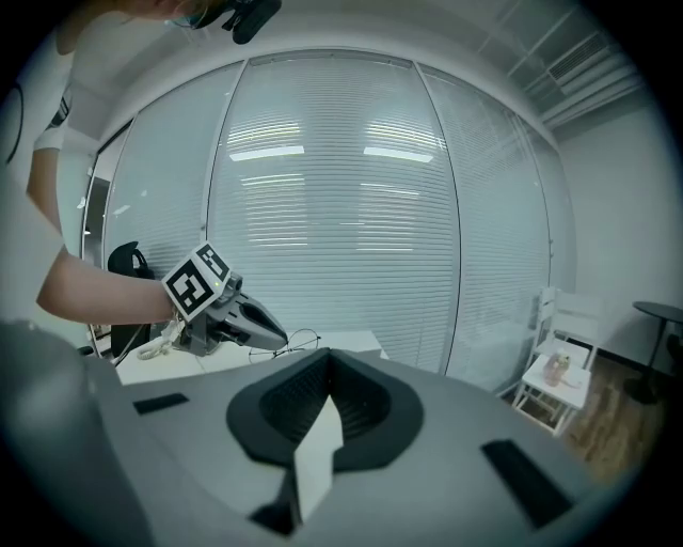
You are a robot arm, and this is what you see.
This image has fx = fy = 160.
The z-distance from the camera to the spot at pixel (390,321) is 61 cm.
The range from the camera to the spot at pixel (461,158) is 57 cm.
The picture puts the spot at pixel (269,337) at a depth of 23 cm.
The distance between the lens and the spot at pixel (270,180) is 55 cm.
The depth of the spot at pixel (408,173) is 57 cm.
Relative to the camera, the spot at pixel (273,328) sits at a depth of 26 cm.
